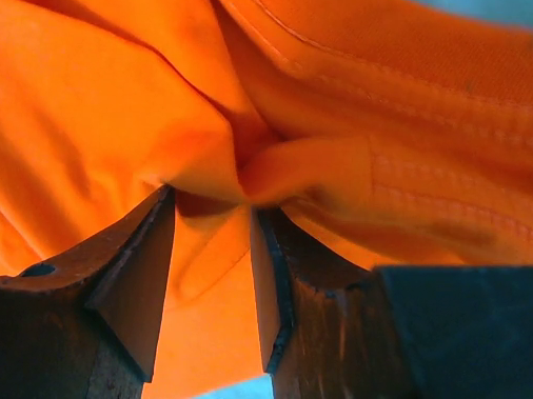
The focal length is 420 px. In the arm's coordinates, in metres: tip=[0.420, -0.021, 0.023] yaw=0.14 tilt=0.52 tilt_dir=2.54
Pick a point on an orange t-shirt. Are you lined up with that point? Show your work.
Orange t-shirt: pixel (92, 48)
Going straight down, the gripper lands at: (210, 195)
Offset right in the image ≈ -0.044 m
Offset up in the image ≈ 0.050 m
Image right, in the arm's axes = (cos(yaw), sin(yaw)) = (cos(0.14), sin(0.14)) = (0.990, 0.140)
Image up, in the arm's axes = (-sin(yaw), cos(yaw)) = (-0.140, 0.990)
Move = offset right × image right + offset up × image up = -0.044 × (0.990, 0.140) + 0.050 × (-0.140, 0.990) = (-0.051, 0.043) m
Target = tip + move = (0.420, -0.021) + (-0.051, 0.043) = (0.369, 0.022) m
Length of the move = √((-0.051)² + 0.043²) = 0.067 m
Lined up (within 0.02 m)? 0.067 ≥ 0.02, so no
